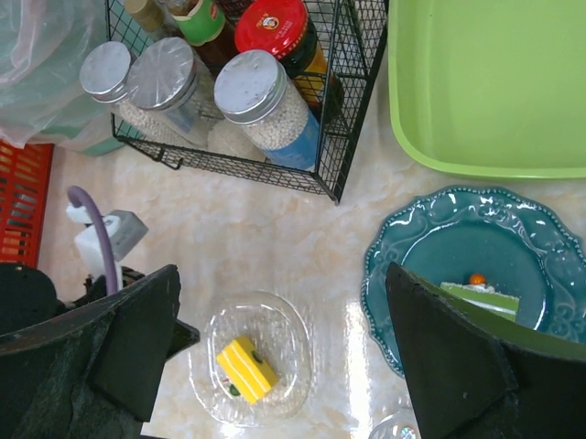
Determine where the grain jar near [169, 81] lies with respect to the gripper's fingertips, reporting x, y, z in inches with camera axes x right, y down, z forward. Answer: [-3.8, -5.3, 5.6]
